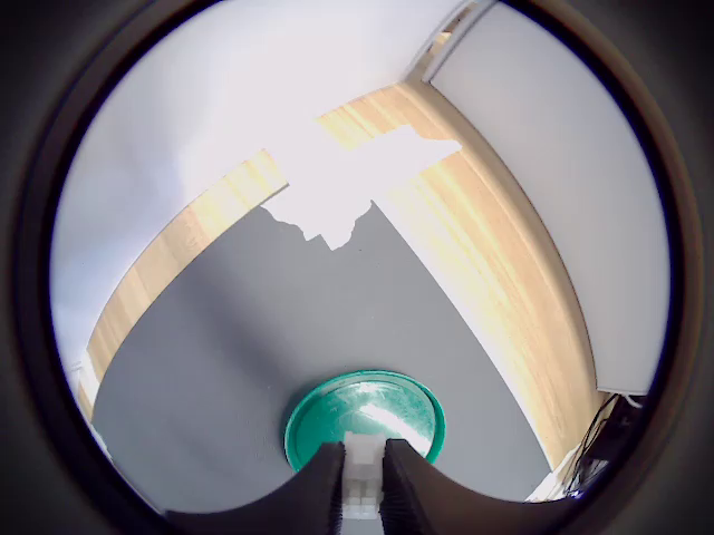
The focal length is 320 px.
**Determine whether the spot at [508, 397] is positioned at a distance of less than 120 millimeters from the camera.**
no

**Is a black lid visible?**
no

**how far past the lid near [324, 418] is the spot at [482, 284], depth-wise**
around 29 millimeters

